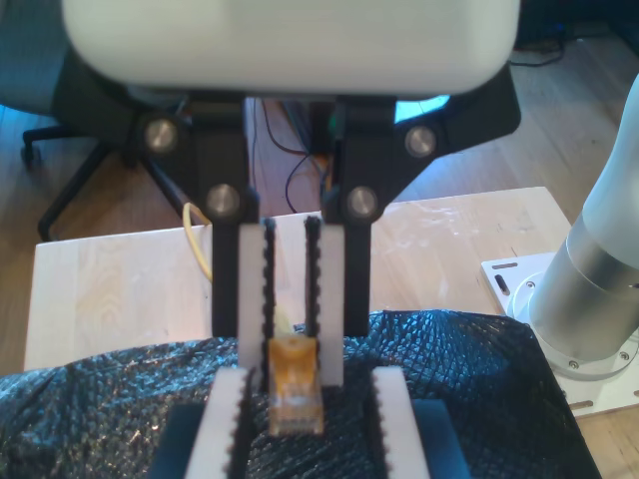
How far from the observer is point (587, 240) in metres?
0.506

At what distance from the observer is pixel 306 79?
4.39 inches

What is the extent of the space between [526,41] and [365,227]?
2600 mm

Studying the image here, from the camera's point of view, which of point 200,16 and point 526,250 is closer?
point 200,16

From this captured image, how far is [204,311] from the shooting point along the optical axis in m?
0.614

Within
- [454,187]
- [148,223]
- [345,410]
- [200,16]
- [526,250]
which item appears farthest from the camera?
[454,187]

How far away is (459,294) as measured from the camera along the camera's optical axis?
64.4cm

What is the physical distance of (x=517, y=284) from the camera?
0.645 metres

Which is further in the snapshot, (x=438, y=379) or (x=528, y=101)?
(x=528, y=101)

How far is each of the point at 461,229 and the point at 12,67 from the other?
1059 mm

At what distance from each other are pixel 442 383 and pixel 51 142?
1710 mm

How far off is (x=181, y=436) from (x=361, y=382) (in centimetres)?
36.9

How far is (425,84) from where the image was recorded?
114mm

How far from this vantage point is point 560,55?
7.693 feet

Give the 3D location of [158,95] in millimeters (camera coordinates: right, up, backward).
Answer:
(-33, 30, -125)

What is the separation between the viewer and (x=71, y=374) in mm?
472

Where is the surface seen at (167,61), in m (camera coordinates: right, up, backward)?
(-0.027, 0.032, -0.107)

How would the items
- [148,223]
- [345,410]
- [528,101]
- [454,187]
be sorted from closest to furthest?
[345,410]
[148,223]
[454,187]
[528,101]

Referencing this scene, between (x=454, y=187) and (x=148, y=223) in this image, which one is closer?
(x=148, y=223)

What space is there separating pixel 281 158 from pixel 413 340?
1446 mm

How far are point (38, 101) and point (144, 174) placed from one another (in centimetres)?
56.3

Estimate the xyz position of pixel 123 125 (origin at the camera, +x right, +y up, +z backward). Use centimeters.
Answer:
(-4.1, 2.5, -12.8)

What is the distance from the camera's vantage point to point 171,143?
13.0cm
